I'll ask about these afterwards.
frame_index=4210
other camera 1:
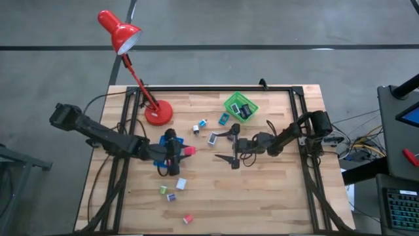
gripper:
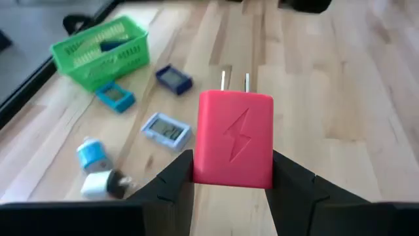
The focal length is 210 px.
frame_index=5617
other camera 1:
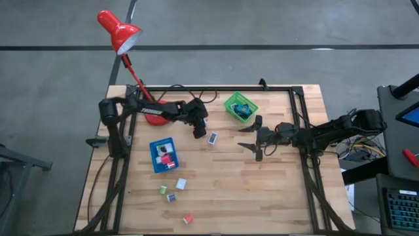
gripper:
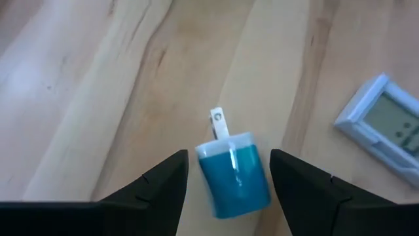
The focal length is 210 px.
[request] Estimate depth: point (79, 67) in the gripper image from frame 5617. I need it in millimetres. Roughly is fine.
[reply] ~134 mm
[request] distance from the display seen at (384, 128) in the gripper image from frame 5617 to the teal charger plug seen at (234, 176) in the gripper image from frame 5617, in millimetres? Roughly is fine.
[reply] ~85 mm
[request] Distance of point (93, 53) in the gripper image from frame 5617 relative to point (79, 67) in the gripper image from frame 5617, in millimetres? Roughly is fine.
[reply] ~13 mm
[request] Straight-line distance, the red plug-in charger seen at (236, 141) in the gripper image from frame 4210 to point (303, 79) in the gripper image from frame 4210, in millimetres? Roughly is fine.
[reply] ~282 mm
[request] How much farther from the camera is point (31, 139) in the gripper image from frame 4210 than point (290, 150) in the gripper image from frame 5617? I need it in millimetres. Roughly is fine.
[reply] 193 mm
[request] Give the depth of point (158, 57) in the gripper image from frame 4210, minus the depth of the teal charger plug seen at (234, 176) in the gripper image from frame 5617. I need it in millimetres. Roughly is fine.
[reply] 316 mm
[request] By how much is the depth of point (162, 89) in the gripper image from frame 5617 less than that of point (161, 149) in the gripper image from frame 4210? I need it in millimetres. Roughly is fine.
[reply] 144 mm
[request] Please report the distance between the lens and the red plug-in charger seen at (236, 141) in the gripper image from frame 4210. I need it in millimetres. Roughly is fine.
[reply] ~81 mm
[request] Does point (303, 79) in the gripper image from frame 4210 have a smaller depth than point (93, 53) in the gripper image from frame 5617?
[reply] no
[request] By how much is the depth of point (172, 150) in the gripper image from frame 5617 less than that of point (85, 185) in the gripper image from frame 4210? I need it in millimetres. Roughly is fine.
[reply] 101 mm
